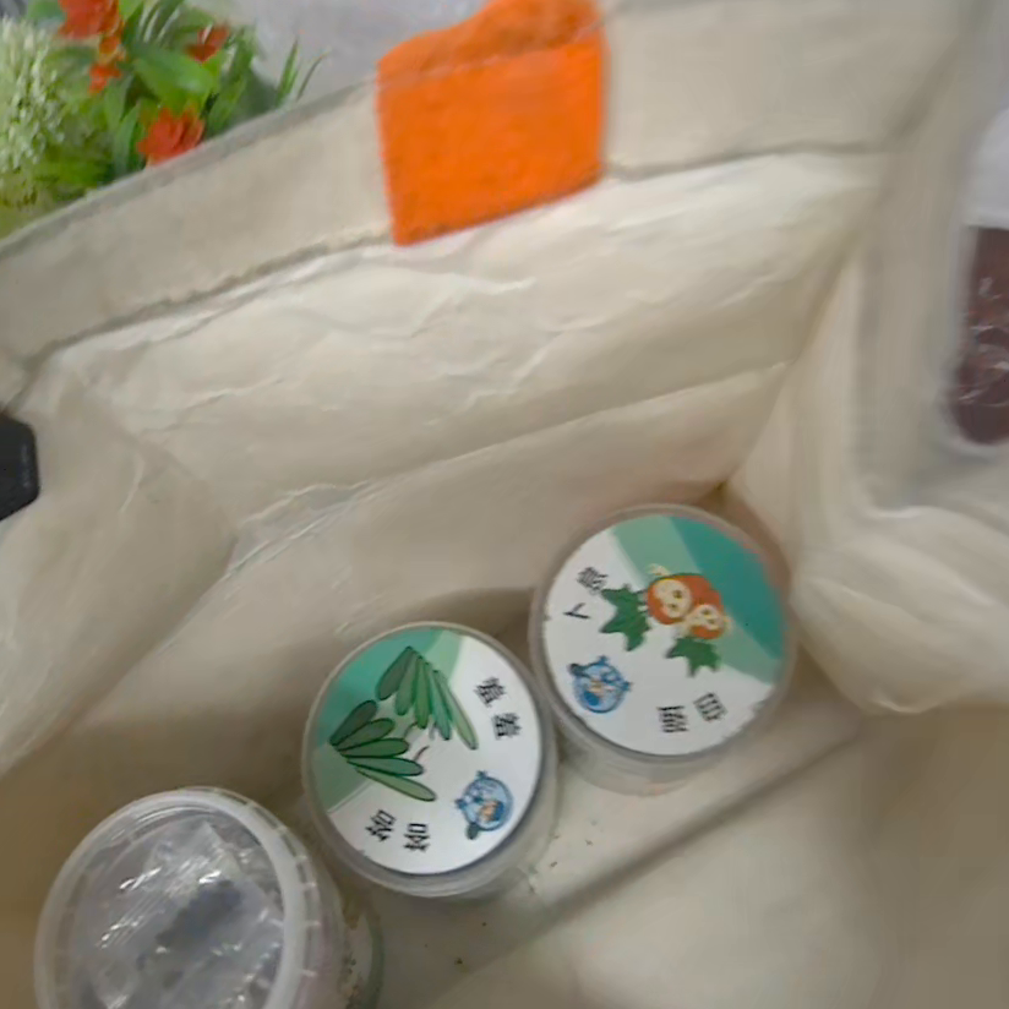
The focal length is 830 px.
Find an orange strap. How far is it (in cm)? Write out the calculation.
Position in the image: (486, 88)
Opposite edges: (381, 133), (604, 71)
Size in the image = sqrt((604 - 381)^2 + (133 - 71)^2) = 231 px
True size ≈ 3.9 cm
Distance = focal length * true size / size in the image = 830 * 3.9 / 231 = 14.0 cm
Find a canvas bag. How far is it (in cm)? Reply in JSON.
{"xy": [478, 390], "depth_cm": 20.6}
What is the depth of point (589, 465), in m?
0.259
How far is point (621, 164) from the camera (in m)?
0.153
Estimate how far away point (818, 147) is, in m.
0.150
